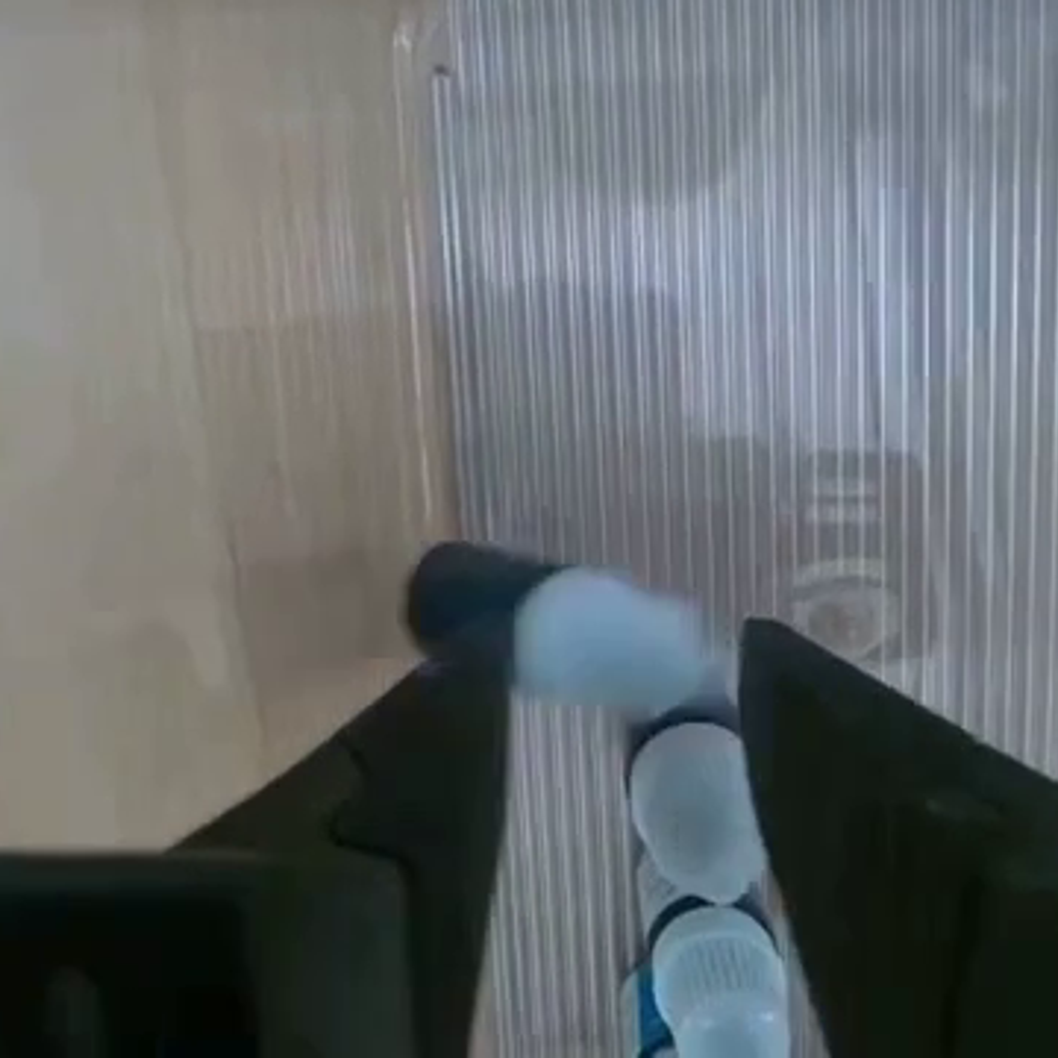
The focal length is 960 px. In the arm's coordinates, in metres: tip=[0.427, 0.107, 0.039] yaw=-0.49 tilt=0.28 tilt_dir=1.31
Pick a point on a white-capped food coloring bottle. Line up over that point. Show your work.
White-capped food coloring bottle: at (568, 630)
Spot straight below the gripper: (622, 648)
Offset right in the image: about -0.007 m
Offset up in the image: about 0.003 m
Image right, in the arm's axes = (cos(yaw), sin(yaw)) = (cos(-0.49), sin(-0.49)) = (0.882, -0.471)
Image up, in the arm's axes = (-sin(yaw), cos(yaw)) = (0.471, 0.882)
Move = offset right * image right + offset up * image up = -0.007 * (0.882, -0.471) + 0.003 * (0.471, 0.882) = (-0.005, 0.006) m
Target = tip + move = (0.427, 0.107) + (-0.005, 0.006) = (0.422, 0.113) m
Length of the move = sqrt((-0.005)^2 + 0.006^2) = 0.008 m
Lined up already (within 0.02 m)? 0.008 < 0.02, so yes
